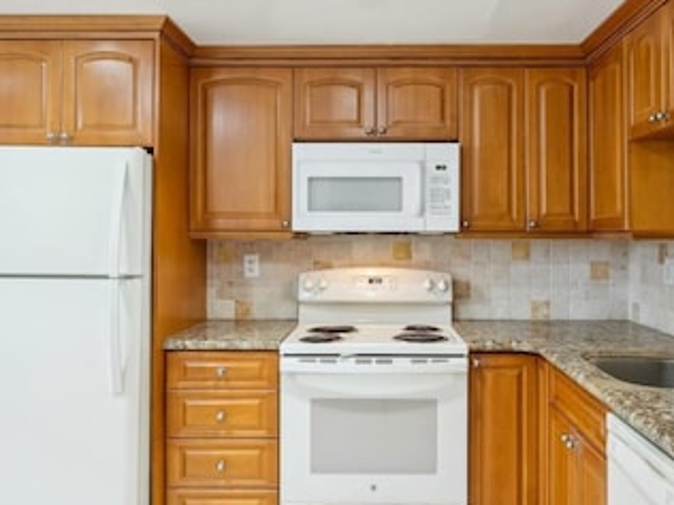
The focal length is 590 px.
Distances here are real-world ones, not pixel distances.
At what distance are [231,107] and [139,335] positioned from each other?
1.14 meters

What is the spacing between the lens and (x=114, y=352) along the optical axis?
7.54ft

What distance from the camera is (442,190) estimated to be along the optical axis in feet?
8.90

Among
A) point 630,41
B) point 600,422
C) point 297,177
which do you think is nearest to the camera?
point 600,422

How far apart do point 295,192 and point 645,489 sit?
1.89m

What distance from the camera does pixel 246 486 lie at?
2.56 m

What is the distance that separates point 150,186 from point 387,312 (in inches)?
51.0

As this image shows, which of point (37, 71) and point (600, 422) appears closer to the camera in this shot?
point (600, 422)

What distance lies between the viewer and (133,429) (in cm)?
238

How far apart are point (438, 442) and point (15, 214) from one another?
6.16 ft

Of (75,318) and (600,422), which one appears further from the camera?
(75,318)

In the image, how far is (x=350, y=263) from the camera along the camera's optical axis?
10.2ft

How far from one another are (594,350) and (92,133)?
221 centimetres

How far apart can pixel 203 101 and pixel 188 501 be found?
180 cm

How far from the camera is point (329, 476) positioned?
248 centimetres

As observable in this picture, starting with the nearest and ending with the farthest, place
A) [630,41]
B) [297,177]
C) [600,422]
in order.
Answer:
[600,422], [630,41], [297,177]

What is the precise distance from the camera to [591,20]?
2.38 m

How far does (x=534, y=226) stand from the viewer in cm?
277

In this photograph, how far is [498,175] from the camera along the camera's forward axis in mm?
2772

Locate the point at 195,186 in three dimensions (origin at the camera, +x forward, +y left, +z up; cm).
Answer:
(285, 66, 32)

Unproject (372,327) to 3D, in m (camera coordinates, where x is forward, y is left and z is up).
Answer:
(2.98, -0.19, -0.37)

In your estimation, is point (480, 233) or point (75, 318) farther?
point (480, 233)

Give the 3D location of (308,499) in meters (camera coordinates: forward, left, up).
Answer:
(2.49, 0.11, -1.01)
